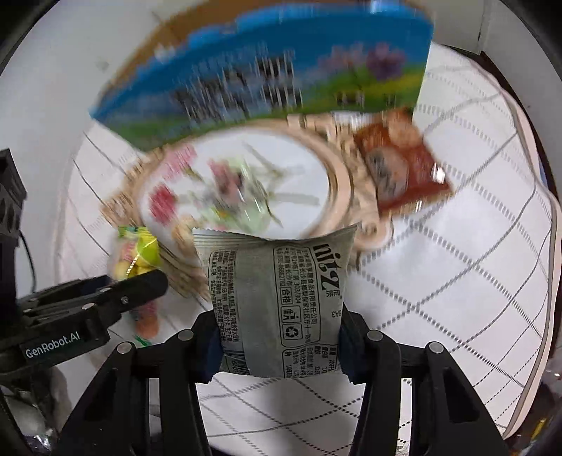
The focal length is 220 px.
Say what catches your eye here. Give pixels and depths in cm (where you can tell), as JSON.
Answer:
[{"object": "white tablecloth", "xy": [439, 281], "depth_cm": 13.7}, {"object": "pale green snack packet", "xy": [239, 203], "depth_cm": 19.5}, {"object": "candy bag", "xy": [137, 260]}, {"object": "red-brown snack packet", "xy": [400, 165]}]

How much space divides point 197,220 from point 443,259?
22.5 centimetres

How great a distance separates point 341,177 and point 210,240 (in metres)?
0.123

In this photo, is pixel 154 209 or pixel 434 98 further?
pixel 154 209

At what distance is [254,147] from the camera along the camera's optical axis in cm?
19.9

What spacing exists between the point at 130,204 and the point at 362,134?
0.931ft

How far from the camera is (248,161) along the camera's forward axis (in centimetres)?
19.9

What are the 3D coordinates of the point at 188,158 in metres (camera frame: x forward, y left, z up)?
(0.220, 0.104, 0.091)

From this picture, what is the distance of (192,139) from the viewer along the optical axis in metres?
0.225

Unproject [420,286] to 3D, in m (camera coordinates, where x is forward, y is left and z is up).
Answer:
(0.144, -0.113, -0.039)

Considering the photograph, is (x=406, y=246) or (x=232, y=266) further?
(x=406, y=246)

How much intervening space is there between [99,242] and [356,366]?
346 mm

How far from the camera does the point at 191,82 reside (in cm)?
14.8

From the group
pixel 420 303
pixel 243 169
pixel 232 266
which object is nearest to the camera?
pixel 232 266

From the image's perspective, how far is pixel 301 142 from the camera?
0.188 meters

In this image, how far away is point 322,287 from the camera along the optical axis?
0.087m

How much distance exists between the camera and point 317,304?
3.39 inches

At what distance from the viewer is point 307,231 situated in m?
0.177
